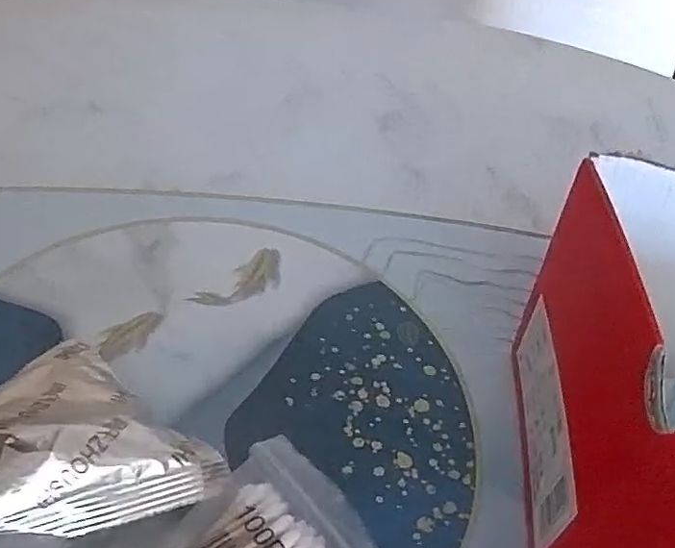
[request] Given point (13, 87) and point (251, 296), return the one closer to the camera.
[reply] Point (251, 296)
[request] Which one is closer up, point (666, 510) or point (237, 221)?
[reply] Point (666, 510)
[request] If you measured from the camera, would point (297, 159) or point (403, 420) be closer?
[reply] Point (403, 420)
[request] Give me the depth of point (43, 252). I need it in centimetres.
[reply] 31.5 centimetres
